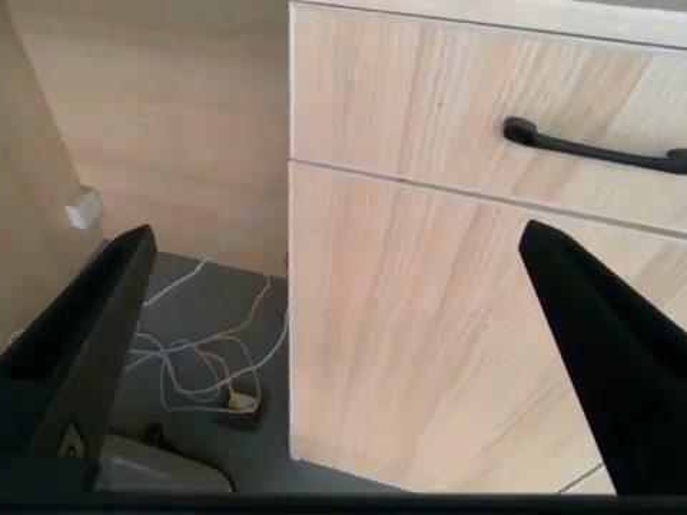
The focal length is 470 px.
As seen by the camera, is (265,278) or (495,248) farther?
(265,278)

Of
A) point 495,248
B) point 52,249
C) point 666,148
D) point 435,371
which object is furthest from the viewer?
point 52,249

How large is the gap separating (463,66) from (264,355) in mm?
981

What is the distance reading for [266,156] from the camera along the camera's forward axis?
1.02 meters

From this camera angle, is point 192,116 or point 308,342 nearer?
point 308,342

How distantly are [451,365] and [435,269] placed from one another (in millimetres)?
172

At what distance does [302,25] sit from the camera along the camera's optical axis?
1.022ft

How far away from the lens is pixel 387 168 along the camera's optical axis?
15.01 inches

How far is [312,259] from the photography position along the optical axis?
0.49m

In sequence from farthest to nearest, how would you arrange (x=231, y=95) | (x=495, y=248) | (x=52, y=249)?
(x=52, y=249), (x=231, y=95), (x=495, y=248)

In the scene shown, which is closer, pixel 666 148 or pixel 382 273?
pixel 666 148

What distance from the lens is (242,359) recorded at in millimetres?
1169

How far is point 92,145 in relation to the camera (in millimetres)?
1112

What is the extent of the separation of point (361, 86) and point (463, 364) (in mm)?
362

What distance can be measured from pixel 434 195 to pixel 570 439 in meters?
0.45

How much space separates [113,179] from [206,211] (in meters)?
0.26

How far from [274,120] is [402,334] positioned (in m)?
0.58

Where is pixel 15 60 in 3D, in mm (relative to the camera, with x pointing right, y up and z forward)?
(-691, 415, 934)

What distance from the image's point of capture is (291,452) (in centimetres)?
95.7

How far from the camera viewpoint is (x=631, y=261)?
404 millimetres

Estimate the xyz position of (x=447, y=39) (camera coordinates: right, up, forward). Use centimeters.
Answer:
(6.5, 13.7, 30.1)

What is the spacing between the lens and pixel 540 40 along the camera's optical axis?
11.51 inches

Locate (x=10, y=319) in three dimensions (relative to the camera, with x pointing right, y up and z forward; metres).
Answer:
(-0.809, -0.152, 1.078)
